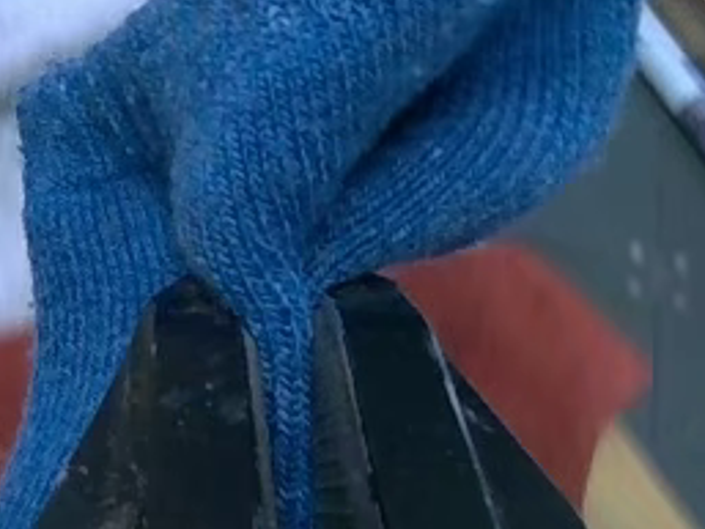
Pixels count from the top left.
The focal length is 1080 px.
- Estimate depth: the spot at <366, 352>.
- 8.0cm or so.
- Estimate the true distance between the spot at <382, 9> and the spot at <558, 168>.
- Approximately 2.3cm.
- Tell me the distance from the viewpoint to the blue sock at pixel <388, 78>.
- Its depth is about 8.9cm.
